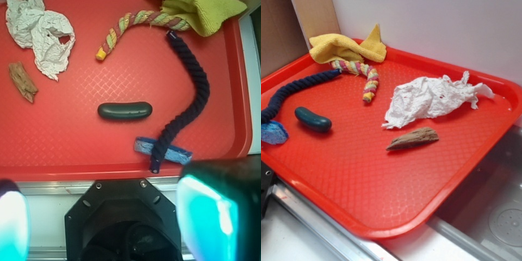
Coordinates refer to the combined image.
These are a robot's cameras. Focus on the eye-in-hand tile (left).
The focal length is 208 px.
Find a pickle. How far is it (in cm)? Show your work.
Location: (125, 111)
Edge pixels: (98, 112), (152, 110)
Apparent span = sqrt((152 - 98)^2 + (112 - 110)^2) = 54 px
Actual span: about 7.4 cm
Depth = focal length * actual span / apparent span = 208 * 7.4 / 54 = 28.5 cm
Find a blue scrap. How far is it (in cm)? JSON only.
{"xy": [145, 147], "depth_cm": 27.8}
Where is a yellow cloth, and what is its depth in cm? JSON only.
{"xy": [196, 0], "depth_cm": 27.1}
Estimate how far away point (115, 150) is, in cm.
29.6
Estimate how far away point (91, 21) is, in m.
0.312
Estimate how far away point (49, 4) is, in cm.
30.9
